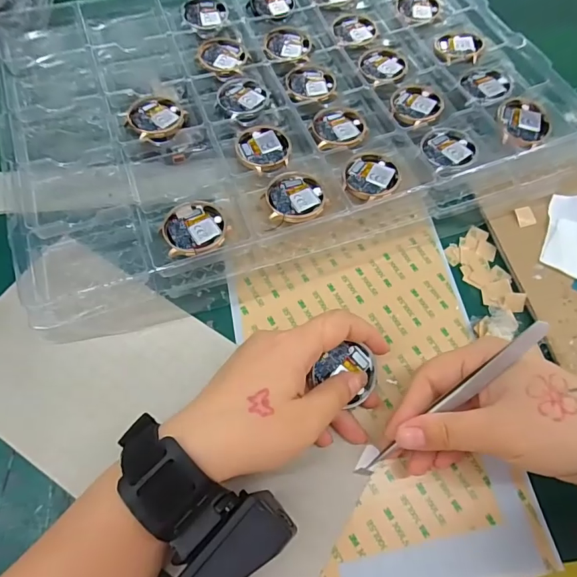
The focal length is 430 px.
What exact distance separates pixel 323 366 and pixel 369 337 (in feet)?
0.111

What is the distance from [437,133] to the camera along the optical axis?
0.353 m

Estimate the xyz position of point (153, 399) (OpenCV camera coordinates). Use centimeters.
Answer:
(-8.9, 7.3, 28.4)

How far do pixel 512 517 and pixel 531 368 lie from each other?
0.106 metres

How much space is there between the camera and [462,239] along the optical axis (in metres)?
0.344

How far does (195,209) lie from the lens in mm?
313

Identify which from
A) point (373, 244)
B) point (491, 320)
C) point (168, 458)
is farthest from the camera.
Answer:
point (373, 244)

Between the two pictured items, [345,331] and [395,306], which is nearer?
[345,331]

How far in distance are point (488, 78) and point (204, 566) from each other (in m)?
0.425

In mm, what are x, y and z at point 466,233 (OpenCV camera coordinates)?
(144, -44, 348)

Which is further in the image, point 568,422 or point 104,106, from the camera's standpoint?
point 104,106

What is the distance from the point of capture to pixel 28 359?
29.1cm

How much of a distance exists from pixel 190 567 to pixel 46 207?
257 mm

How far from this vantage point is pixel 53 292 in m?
0.282

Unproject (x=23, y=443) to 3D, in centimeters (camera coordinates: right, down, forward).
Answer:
(-16.7, 9.8, 27.1)

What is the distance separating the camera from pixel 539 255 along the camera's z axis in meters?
0.330

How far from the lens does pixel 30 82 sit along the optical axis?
0.388 m

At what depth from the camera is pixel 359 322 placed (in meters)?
0.264

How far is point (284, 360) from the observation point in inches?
8.99

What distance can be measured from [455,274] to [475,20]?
271 millimetres

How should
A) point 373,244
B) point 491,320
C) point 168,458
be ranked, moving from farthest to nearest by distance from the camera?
point 373,244
point 491,320
point 168,458

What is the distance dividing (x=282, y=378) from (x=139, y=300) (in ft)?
0.444

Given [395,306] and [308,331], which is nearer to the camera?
[308,331]
